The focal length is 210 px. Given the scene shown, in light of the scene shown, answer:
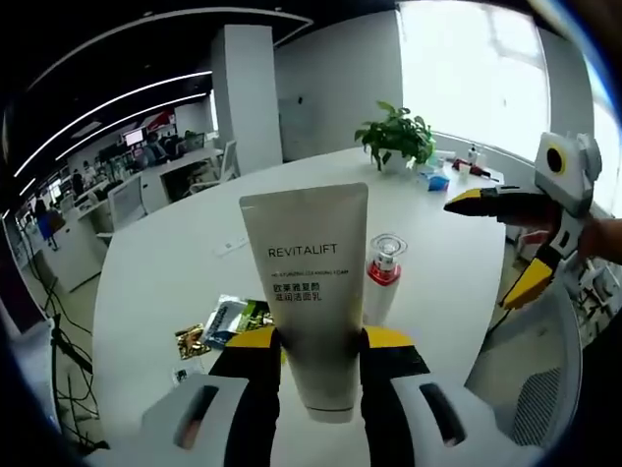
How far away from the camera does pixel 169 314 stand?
340mm

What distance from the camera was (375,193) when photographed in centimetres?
75.5

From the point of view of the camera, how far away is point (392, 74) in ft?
5.935

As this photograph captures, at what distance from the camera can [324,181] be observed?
0.897 m

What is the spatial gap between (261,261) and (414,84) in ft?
8.782

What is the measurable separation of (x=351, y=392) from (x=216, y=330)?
0.953ft

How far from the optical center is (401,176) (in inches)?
36.00

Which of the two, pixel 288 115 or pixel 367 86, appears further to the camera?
pixel 288 115

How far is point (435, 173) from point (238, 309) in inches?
35.43

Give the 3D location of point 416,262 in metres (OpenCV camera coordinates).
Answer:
(0.239, 0.067, 0.427)

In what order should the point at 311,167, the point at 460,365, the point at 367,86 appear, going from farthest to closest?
the point at 367,86 → the point at 311,167 → the point at 460,365

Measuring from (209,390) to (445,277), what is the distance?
1.525 ft

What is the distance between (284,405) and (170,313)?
0.985ft

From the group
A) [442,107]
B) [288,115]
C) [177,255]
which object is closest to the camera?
[177,255]

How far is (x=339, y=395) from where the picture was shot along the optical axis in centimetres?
10.3

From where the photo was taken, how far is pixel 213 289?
40.3 cm

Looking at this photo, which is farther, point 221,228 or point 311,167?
point 311,167

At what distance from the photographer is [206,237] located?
579 millimetres

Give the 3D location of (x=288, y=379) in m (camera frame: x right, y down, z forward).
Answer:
(-0.034, 0.212, 0.245)

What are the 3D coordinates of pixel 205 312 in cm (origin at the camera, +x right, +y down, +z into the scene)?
(-20.8, 15.4, 35.1)

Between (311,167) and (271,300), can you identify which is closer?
(271,300)

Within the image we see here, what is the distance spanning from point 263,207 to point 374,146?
95.8 cm

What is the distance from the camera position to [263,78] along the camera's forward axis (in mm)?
2357
